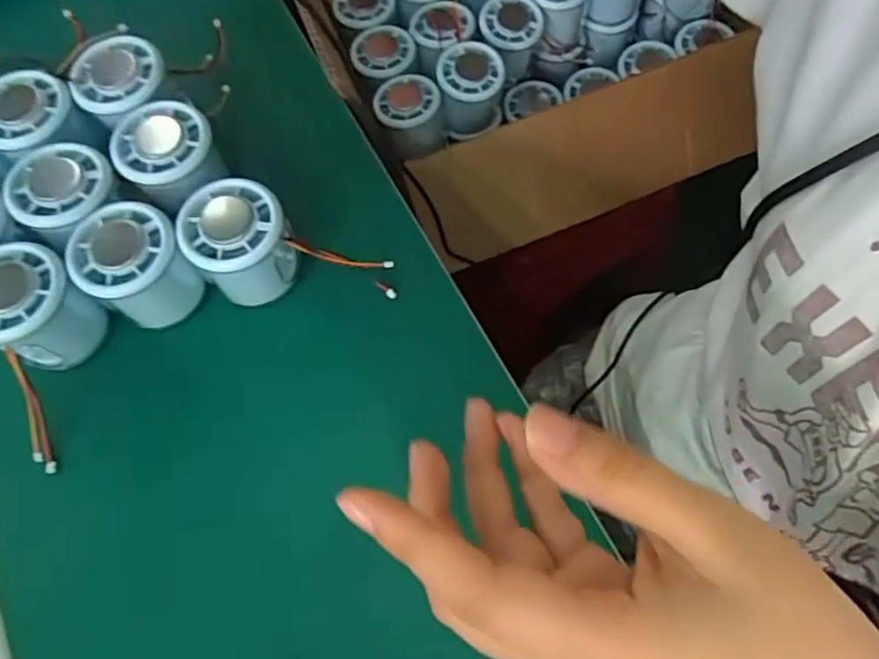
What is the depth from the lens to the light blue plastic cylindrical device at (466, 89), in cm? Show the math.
Opposite edges: (467, 41), (467, 137)
Actual size across the line of sight ≈ 8.7 cm
Size in pixels = 137 - 41 = 96 px
Focal length ≈ 640 px
Distance = focal length * actual size / size in pixels = 640 * 8.7 / 96 = 58.0 cm
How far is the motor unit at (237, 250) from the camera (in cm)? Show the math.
Opposite edges: (236, 178), (237, 305)
Actual size across the line of sight ≈ 7.3 cm
Size in pixels = sqrt((237 - 236)^2 + (305 - 178)^2) = 127 px
Distance = focal length * actual size / size in pixels = 640 * 7.3 / 127 = 36.8 cm
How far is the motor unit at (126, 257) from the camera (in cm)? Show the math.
Opposite edges: (80, 224), (201, 302)
Actual size across the line of sight ≈ 8.3 cm
Size in pixels = sqrt((201 - 80)^2 + (302 - 224)^2) = 144 px
Distance = focal length * actual size / size in pixels = 640 * 8.3 / 144 = 36.9 cm
